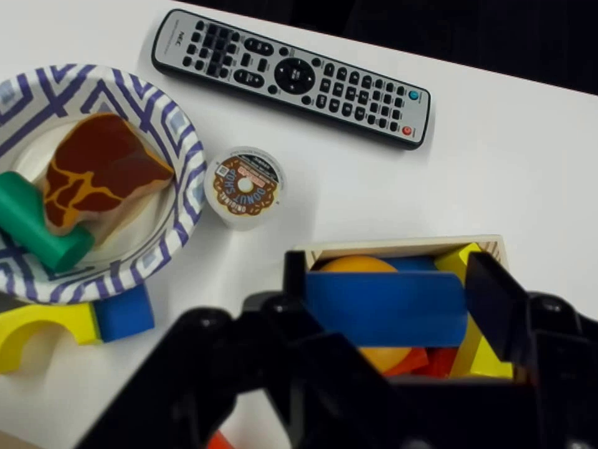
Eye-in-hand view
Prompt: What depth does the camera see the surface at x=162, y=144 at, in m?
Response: Its depth is about 0.313 meters.

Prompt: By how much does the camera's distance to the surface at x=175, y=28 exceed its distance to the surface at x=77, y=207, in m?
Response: 0.067 meters farther.

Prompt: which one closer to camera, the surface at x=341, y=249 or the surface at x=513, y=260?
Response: The surface at x=341, y=249 is nearer.

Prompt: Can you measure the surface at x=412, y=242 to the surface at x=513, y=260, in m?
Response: It's about 0.129 meters.

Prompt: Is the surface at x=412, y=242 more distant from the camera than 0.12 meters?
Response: Yes.

